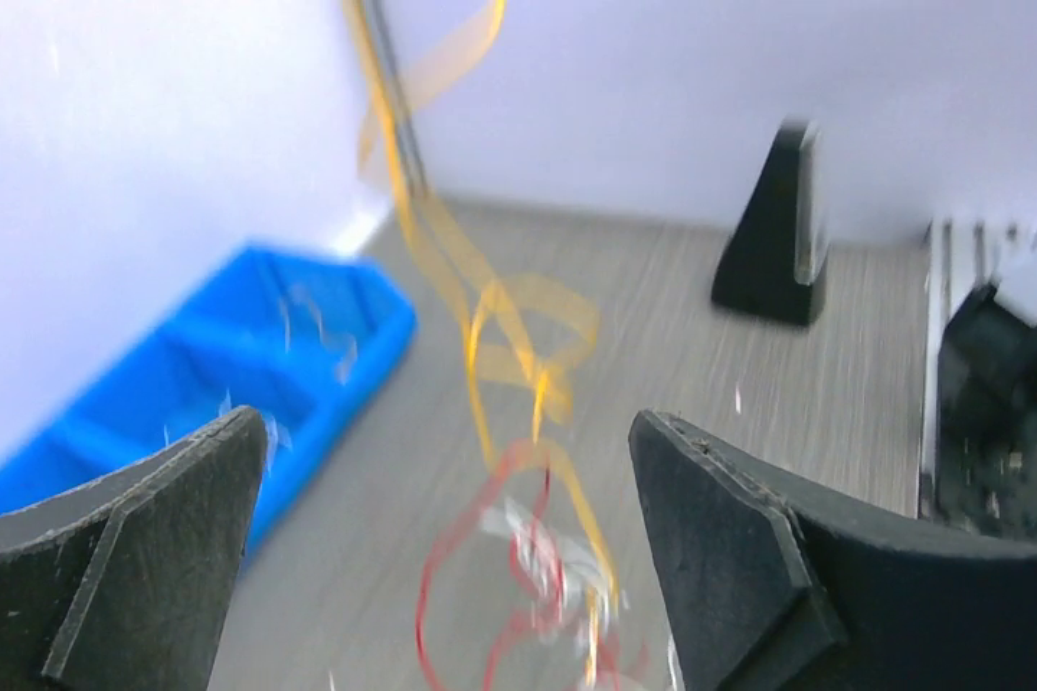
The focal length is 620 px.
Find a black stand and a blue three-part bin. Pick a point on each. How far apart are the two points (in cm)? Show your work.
Black stand: pixel (768, 287), depth ≈ 64.2 cm
Blue three-part bin: pixel (208, 359), depth ≈ 67.7 cm
Difference in the image plane ≈ 59.9 cm
Depth difference = 67.7 - 64.2 = 3.5 cm
Straight-line distance = √(difference in the image plane² + depth difference²) = √(59.9² + 3.5²) = 60.0 cm
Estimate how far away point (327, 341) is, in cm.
78.6
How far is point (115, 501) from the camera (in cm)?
8.8
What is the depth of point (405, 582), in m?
0.54
